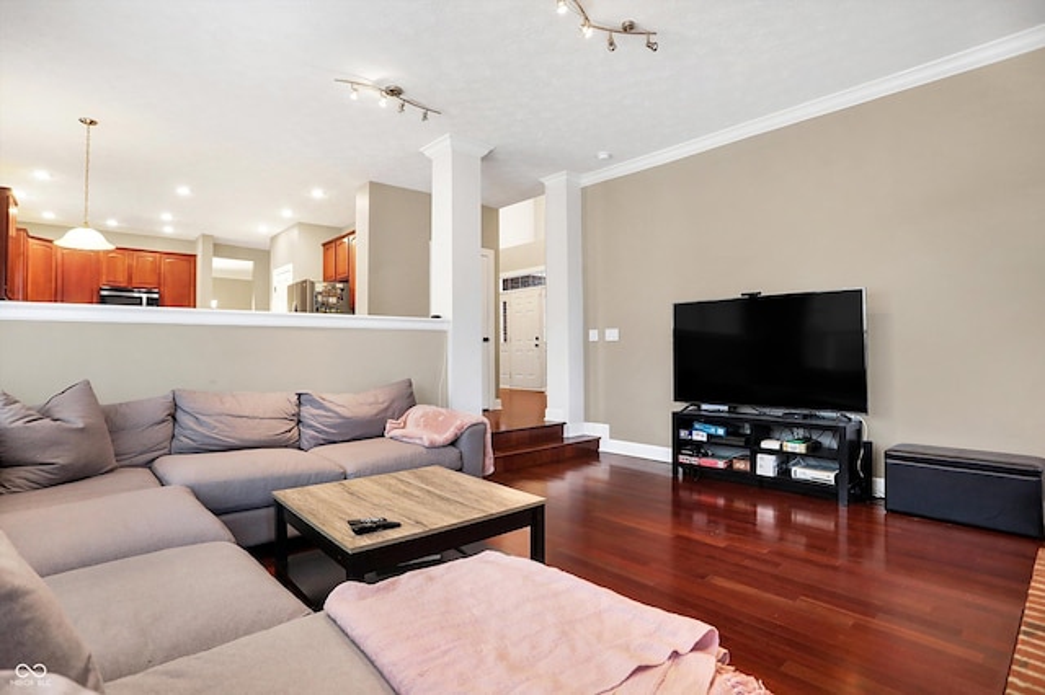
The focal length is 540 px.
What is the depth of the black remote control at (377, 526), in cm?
193.1
